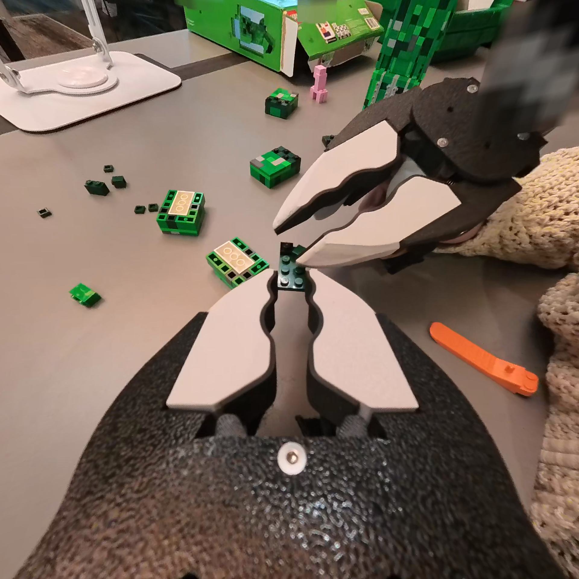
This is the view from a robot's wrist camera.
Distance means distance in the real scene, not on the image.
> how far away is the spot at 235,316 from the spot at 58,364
About 0.148 meters.
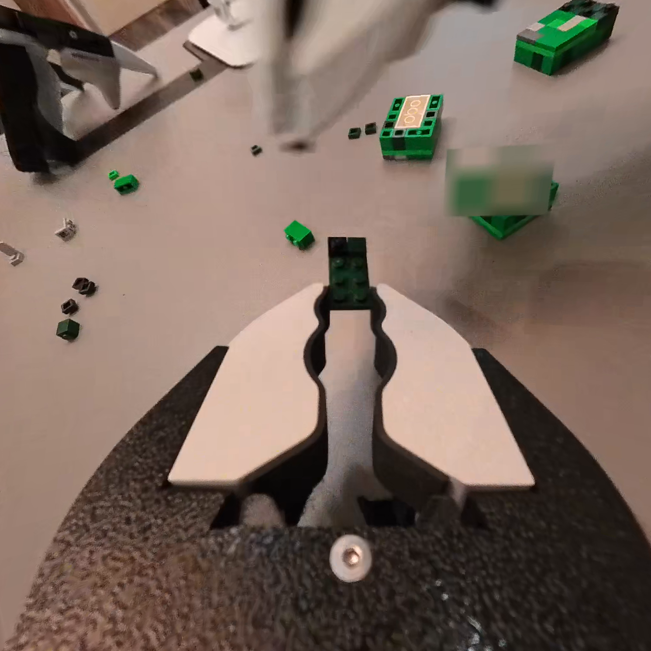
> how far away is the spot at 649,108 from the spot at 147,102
About 0.432 meters.
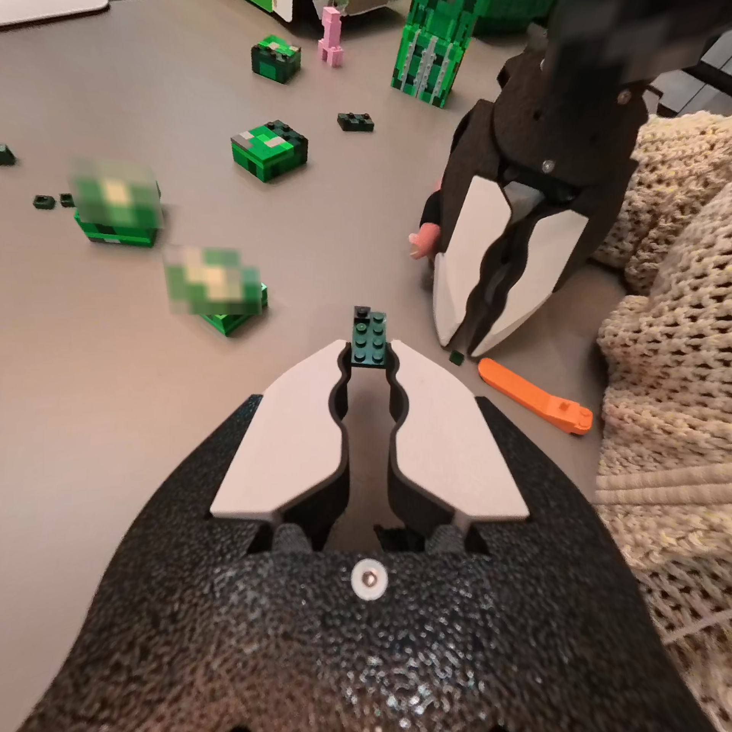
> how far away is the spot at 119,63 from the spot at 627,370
About 0.456 meters.
